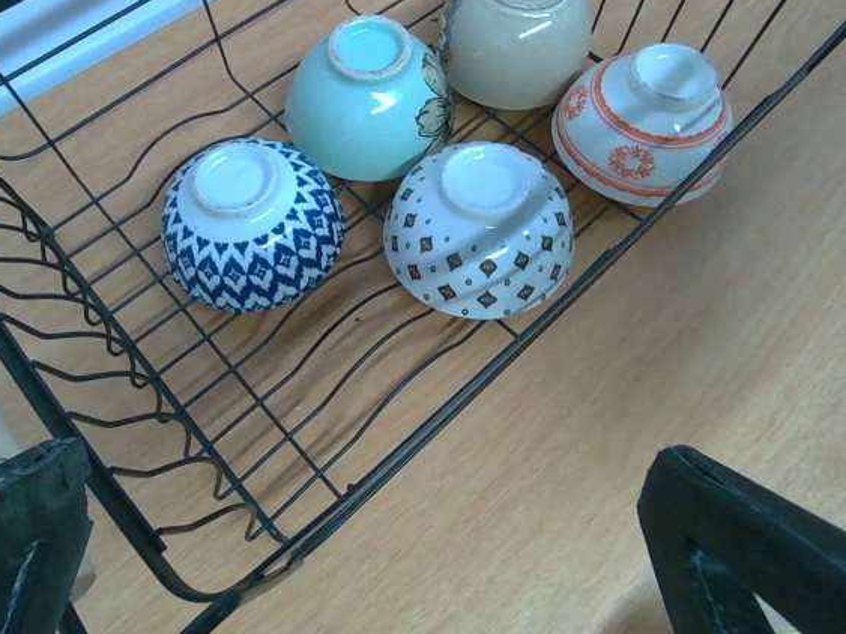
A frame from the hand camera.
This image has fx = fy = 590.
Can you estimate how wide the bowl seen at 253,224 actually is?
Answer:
About 0.104 m.
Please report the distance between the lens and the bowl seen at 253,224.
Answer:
The camera is 0.323 m from the bowl seen at 253,224.
